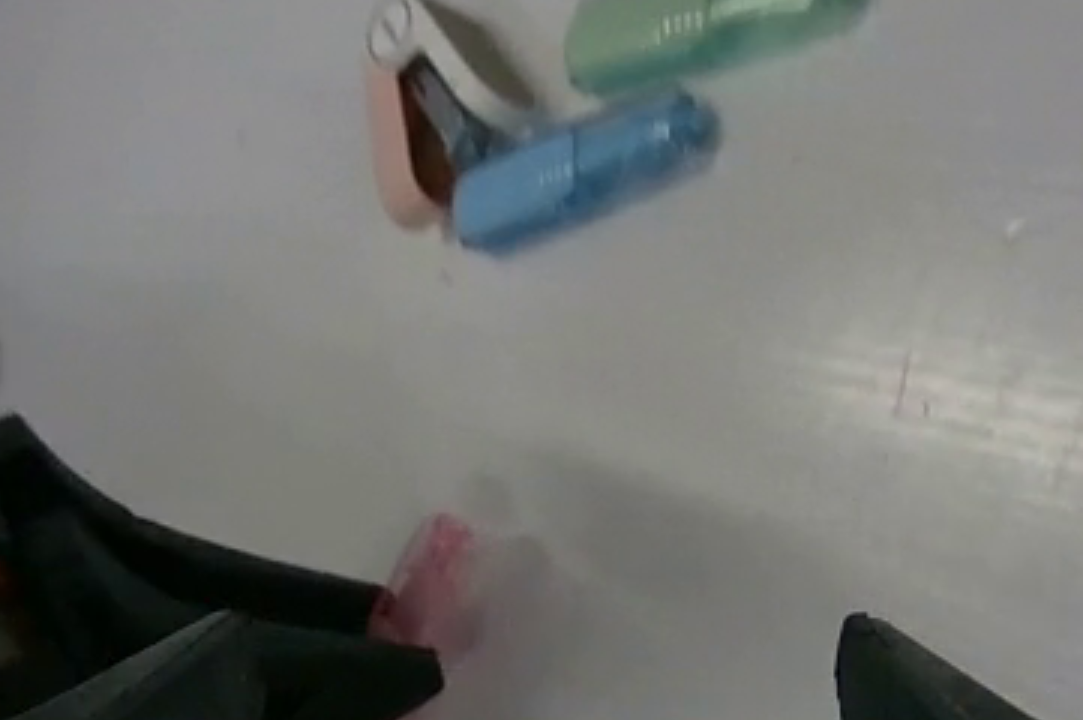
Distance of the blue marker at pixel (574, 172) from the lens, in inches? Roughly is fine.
12 in
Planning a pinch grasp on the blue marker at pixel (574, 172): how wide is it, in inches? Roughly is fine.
1 in
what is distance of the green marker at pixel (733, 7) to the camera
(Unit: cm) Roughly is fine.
29 cm
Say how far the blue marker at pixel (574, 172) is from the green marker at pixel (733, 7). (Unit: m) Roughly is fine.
0.06 m
